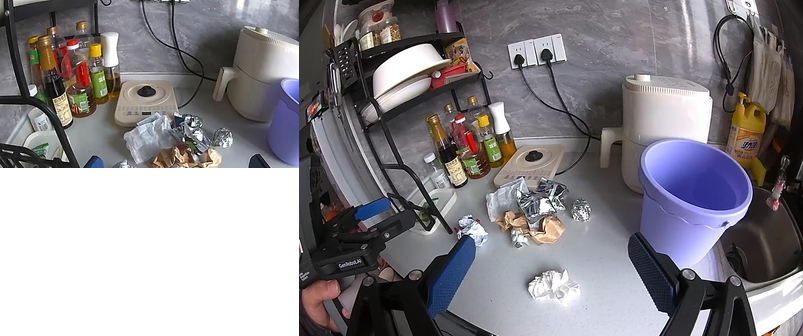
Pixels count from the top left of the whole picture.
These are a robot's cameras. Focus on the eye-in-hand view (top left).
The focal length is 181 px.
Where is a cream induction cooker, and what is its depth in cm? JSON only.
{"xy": [143, 101], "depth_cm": 52.1}
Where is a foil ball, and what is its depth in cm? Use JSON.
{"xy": [222, 137], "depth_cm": 40.5}
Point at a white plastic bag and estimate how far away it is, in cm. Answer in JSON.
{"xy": [147, 139], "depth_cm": 37.5}
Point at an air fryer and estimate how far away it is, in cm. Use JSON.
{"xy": [264, 80], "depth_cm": 43.6}
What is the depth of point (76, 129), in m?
0.432
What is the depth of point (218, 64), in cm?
64.1
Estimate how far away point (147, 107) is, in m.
0.494
